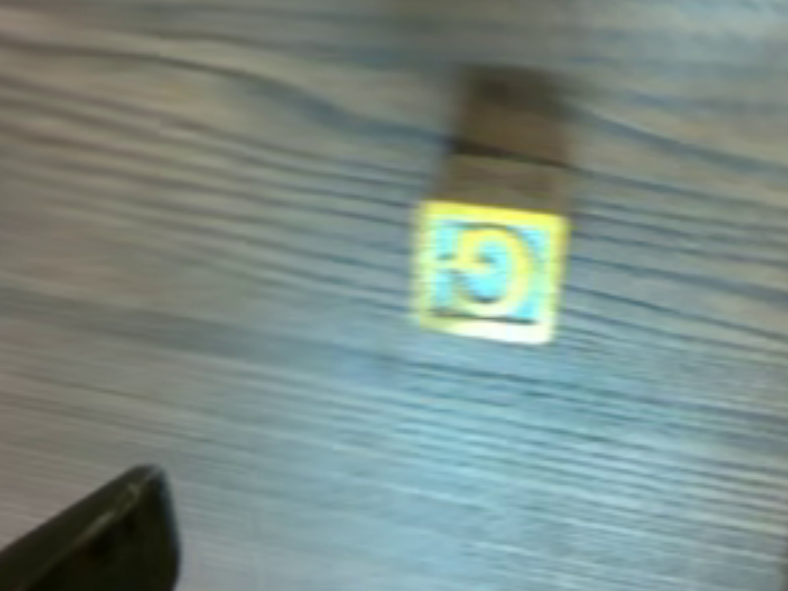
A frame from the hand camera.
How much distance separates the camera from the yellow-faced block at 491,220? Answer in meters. 0.177 m, roughly.
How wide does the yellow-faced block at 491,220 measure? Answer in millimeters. Somewhere near 30 mm.
